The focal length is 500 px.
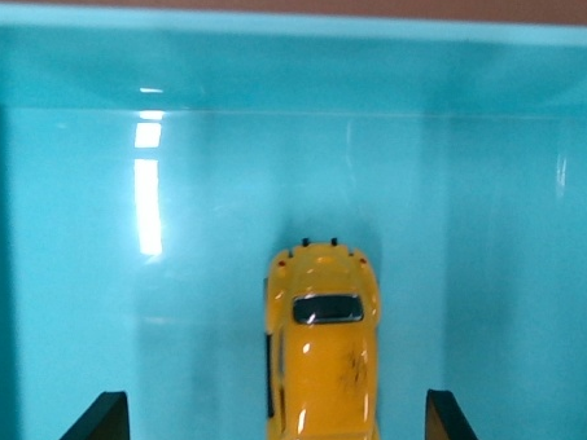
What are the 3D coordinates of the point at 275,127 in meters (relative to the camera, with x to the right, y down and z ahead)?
(-0.007, -0.037, 0.202)

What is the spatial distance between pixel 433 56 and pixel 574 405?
0.184 metres

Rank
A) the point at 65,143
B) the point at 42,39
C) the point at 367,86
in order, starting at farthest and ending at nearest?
1. the point at 65,143
2. the point at 367,86
3. the point at 42,39

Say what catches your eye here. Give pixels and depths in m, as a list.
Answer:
- car (323,368): 0.167 m
- bin floor (539,324): 0.218 m

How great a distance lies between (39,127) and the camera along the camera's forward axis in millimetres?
197

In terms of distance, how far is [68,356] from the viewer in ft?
0.678

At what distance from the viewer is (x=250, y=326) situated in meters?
0.210

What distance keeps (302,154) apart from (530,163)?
0.321ft

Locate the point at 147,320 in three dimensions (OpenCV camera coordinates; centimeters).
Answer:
(-6.0, 4.1, 20.7)

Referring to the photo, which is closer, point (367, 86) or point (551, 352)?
point (367, 86)

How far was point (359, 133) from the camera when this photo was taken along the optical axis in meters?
0.204

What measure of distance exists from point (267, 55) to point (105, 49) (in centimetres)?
4.1

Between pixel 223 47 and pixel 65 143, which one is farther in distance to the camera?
pixel 65 143

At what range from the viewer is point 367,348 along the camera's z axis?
0.168 meters

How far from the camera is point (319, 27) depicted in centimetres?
11.5

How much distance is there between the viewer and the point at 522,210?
8.35 inches

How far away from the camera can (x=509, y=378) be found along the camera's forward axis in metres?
0.220

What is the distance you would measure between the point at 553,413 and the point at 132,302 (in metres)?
0.192
